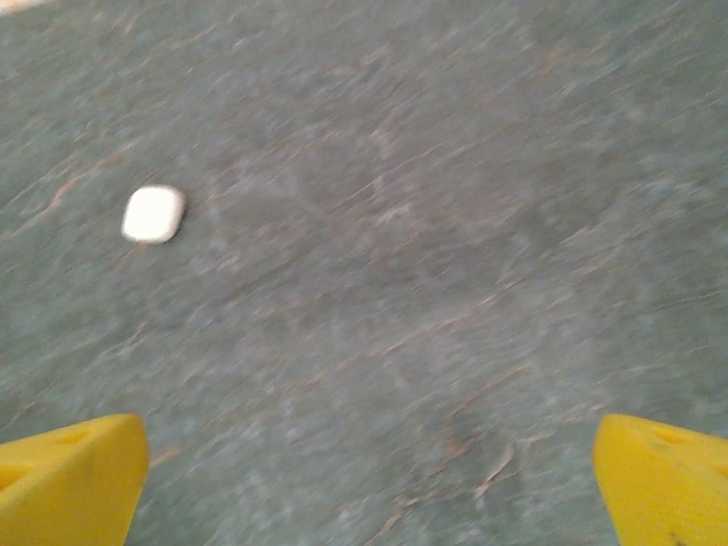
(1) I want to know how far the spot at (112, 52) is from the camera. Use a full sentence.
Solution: From the viewpoint of this photo, the spot at (112, 52) is 45.5 cm away.
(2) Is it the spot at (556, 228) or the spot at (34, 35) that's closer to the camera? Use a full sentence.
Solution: Checking the spot at (556, 228) against the spot at (34, 35), the one with less depth is the spot at (556, 228).
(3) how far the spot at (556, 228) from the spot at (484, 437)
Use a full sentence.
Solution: The distance of the spot at (556, 228) from the spot at (484, 437) is about 14.7 cm.
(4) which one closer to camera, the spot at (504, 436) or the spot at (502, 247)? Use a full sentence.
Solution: When the spot at (504, 436) and the spot at (502, 247) are compared by distance to the camera, the closer is the spot at (504, 436).
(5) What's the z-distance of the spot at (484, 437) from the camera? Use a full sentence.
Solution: From the viewpoint of this photo, the spot at (484, 437) is 26.6 cm away.
